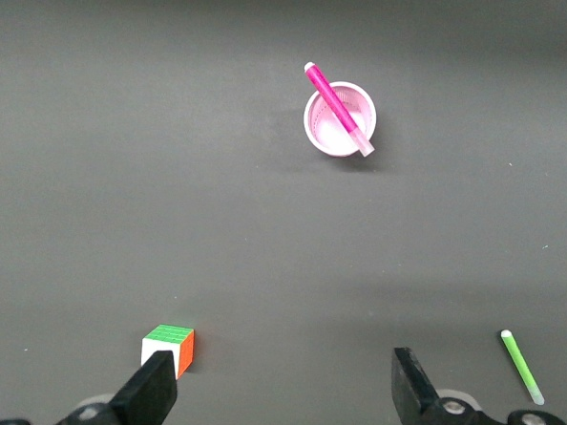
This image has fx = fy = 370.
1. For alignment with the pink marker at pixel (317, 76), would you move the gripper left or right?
I'd say right.
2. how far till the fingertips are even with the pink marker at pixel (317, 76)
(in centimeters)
Looks like 28.9 cm.
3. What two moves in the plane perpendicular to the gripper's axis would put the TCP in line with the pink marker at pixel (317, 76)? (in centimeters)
Move 2.0 cm to the right and 22.1 cm up.
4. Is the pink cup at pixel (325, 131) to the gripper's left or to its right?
Easy: right.
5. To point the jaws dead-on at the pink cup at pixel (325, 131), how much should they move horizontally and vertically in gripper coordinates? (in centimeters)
The in-plane displacement from the gripper axis to the pink cup at pixel (325, 131) amounts to 3.6 cm to the right and 17.9 cm up.
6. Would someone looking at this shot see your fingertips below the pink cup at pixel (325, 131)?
Yes.
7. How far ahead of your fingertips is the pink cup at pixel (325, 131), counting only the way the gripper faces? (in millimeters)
I'd say 402 mm.
